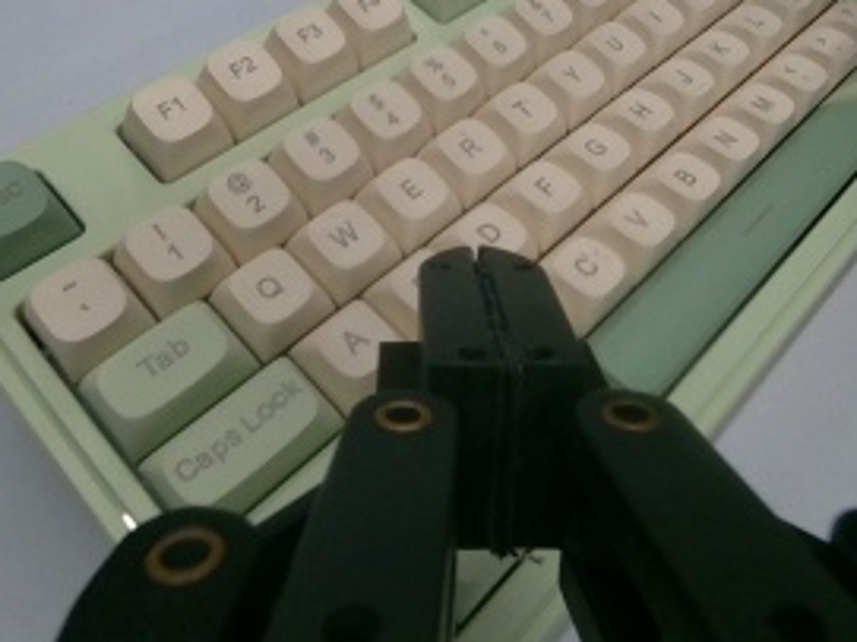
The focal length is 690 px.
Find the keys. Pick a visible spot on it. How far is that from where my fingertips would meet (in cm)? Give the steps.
Where the fingertips would meet: at (464, 305), depth ≈ 11.2 cm
Keys: at (412, 194), depth ≈ 14.7 cm
Ahead = object depth - fingertip depth = 14.7 - 11.2 = 3.5 cm
Right of the fingertips ≈ -0.8 cm
Down from the fingertips ≈ -2.2 cm
Straight-line distance = √(ahead² + right² + down²) = √(3.5² + (-0.8)² + (-2.2)²) = 4.2 cm
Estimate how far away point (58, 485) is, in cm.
13.9
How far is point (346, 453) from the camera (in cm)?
6.6
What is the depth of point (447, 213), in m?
0.149
